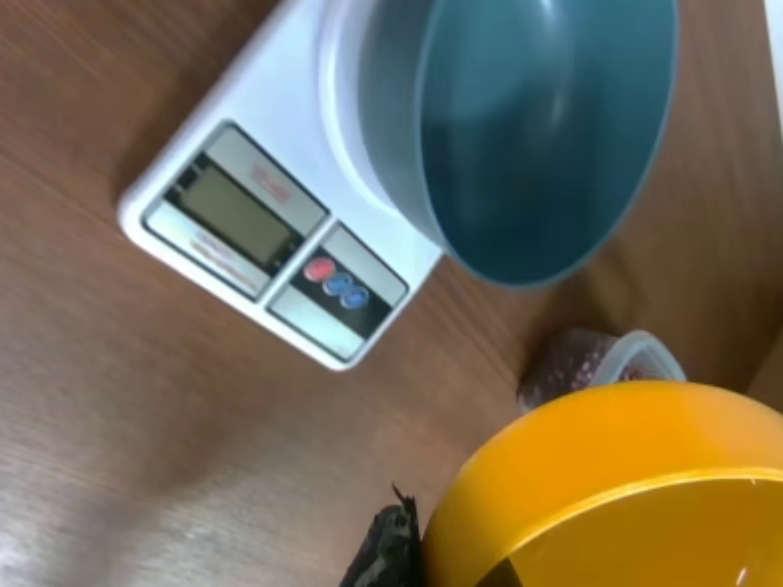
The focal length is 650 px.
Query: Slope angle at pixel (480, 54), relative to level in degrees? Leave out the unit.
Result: 2
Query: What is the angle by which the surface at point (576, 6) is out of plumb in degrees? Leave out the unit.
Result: 20
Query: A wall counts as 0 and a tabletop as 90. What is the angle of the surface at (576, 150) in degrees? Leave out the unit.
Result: 16
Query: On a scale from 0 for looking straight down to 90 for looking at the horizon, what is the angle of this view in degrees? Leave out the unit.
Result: 45
